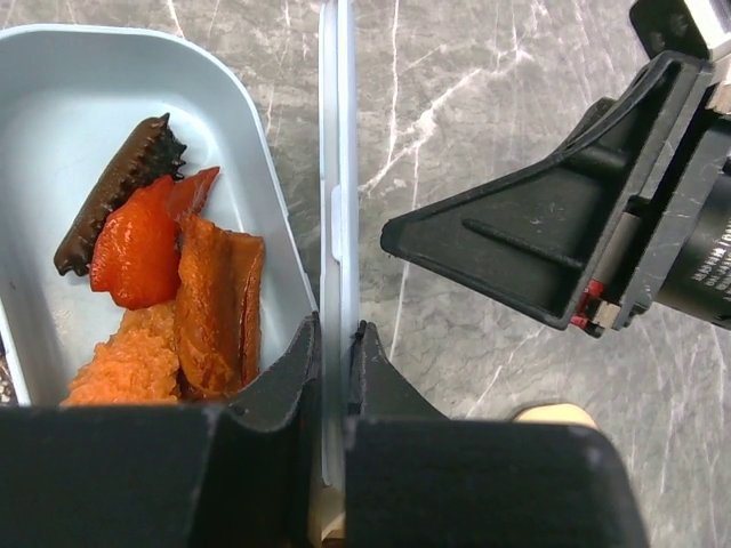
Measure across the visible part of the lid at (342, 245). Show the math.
Actual span ~ 1.1 cm
Edge pixels: (321, 246), (356, 245)
Span in pixels = sqrt((356 - 321)**2 + (246 - 245)**2) = 35 px
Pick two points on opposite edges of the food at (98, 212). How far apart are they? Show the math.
Actual span ~ 6.6 cm
Edge pixels: (54, 258), (174, 136)
Span in pixels = sqrt((174 - 54)**2 + (258 - 136)**2) = 171 px
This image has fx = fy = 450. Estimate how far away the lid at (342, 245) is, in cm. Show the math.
Depth = focal length * actual span / span in pixels = 450 * 1.1 / 35 = 14.1 cm
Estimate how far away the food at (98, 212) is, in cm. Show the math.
Depth = focal length * actual span / span in pixels = 450 * 6.6 / 171 = 17.4 cm
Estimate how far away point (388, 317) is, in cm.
25.3
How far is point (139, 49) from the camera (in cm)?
17.4
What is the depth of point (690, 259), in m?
0.162
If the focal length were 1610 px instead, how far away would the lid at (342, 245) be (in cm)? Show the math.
Depth = focal length * actual span / span in pixels = 1610 * 1.1 / 35 = 50.6 cm
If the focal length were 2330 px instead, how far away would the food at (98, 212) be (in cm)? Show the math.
Depth = focal length * actual span / span in pixels = 2330 * 6.6 / 171 = 89.9 cm
